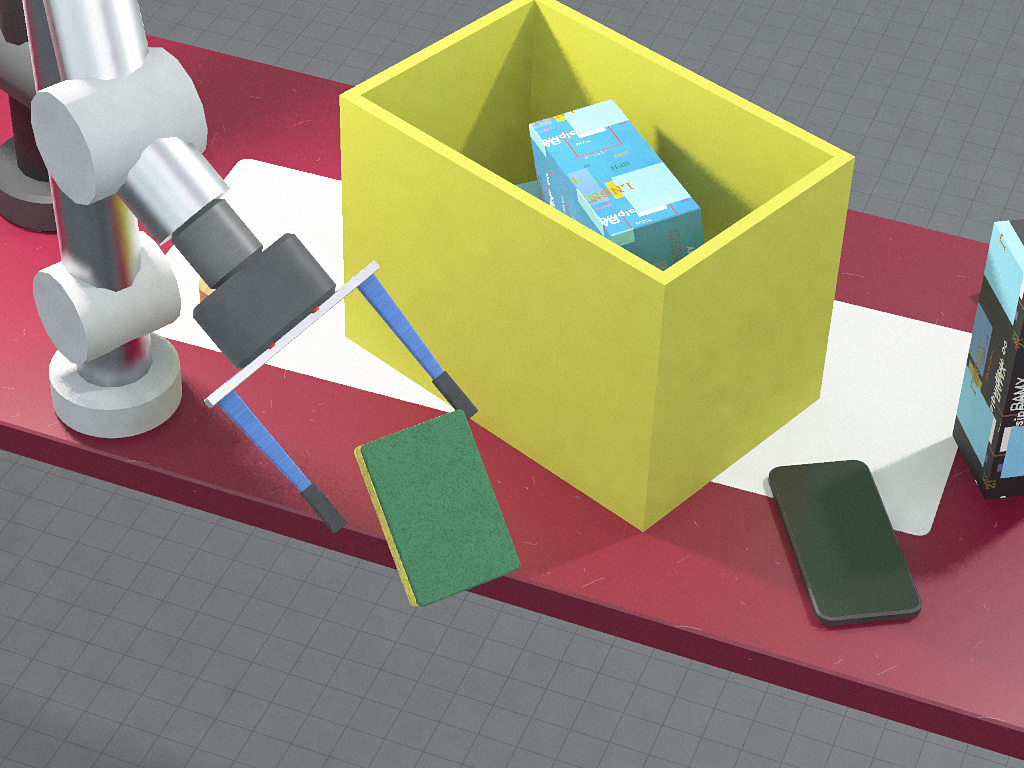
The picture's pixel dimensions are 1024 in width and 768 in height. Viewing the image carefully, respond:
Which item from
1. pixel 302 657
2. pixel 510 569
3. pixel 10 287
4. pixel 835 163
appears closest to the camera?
pixel 510 569

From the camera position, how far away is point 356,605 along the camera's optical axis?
2.718 meters

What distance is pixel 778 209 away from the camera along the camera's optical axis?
1614 mm

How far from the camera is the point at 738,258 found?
160.5 cm

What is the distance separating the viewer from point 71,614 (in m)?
2.696

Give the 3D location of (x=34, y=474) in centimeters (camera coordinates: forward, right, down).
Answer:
(286.5, -56.3, 10.7)

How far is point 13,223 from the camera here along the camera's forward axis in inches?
76.33

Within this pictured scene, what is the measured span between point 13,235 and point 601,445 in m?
0.545

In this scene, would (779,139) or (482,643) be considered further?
(482,643)

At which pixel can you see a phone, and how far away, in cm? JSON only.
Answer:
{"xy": [844, 543], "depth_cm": 167.7}

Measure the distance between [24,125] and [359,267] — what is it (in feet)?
1.023

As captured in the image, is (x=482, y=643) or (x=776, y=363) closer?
(x=776, y=363)

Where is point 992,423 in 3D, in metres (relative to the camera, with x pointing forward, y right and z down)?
(1.694, 0.335, 0.028)

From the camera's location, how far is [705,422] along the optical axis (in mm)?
1683

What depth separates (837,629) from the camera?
1.627m

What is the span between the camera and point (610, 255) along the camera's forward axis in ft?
5.158

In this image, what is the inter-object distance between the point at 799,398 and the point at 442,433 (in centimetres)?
40.8

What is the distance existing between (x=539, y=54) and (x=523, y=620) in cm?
101.8
